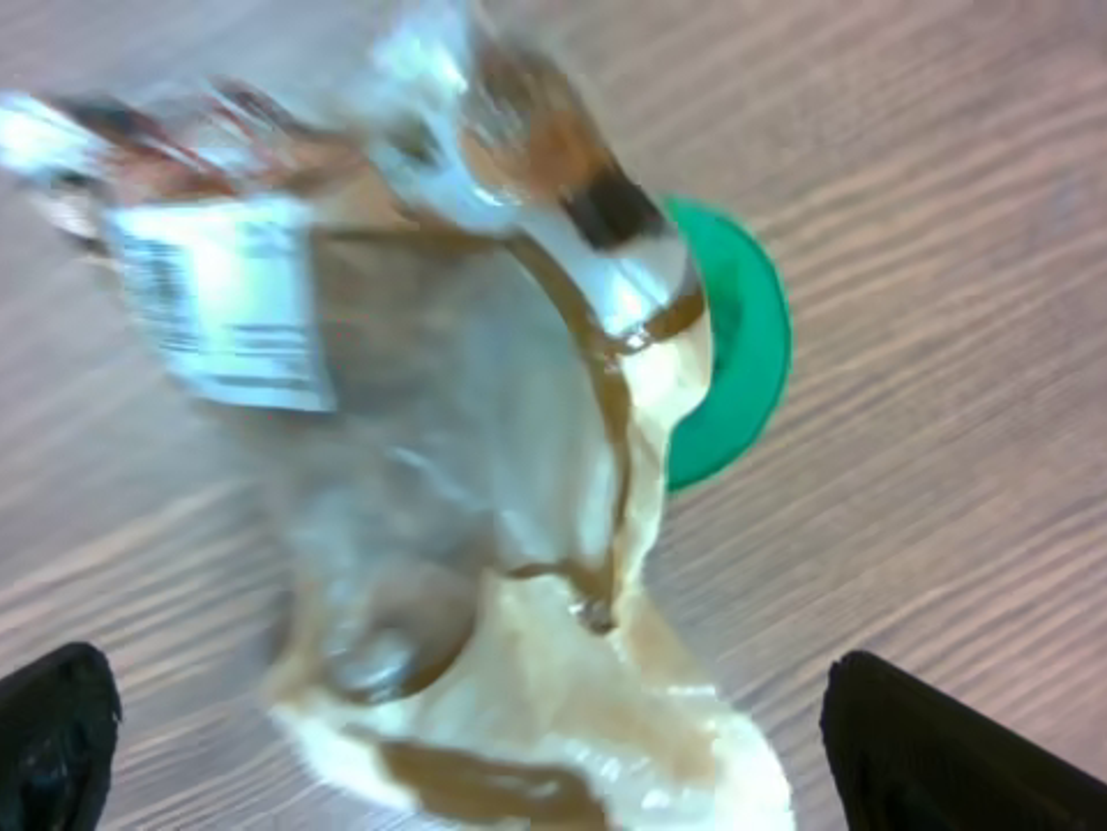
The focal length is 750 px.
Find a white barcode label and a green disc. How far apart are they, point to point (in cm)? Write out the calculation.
White barcode label: at (229, 301), depth ≈ 14.9 cm
Green disc: at (743, 347), depth ≈ 17.0 cm
Offset across the image ≈ 11.0 cm
Depth offset = 17.0 - 14.9 = 2.1 cm
Straight-line distance = √(offset across the image² + depth offset²) = √(11.0² + 2.1²) = 11.2 cm
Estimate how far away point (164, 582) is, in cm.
24.0
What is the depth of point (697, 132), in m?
0.24
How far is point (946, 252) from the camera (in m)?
0.27
